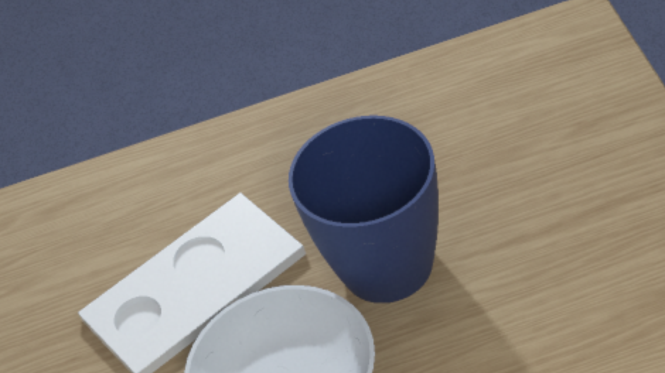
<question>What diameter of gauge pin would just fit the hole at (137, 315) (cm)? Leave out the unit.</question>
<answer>3</answer>
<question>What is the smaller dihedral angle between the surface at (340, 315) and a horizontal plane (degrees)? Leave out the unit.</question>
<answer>50</answer>
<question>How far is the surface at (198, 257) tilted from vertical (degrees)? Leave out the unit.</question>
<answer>90</answer>
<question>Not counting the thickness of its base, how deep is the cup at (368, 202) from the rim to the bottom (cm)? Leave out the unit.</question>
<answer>10</answer>
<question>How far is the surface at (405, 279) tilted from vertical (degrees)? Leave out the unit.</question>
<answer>12</answer>
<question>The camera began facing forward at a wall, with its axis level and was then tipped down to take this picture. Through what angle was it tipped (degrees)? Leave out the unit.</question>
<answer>47</answer>
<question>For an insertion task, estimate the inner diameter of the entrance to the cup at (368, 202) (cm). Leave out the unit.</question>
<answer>9</answer>
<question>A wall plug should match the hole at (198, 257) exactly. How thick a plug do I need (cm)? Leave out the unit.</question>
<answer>4</answer>
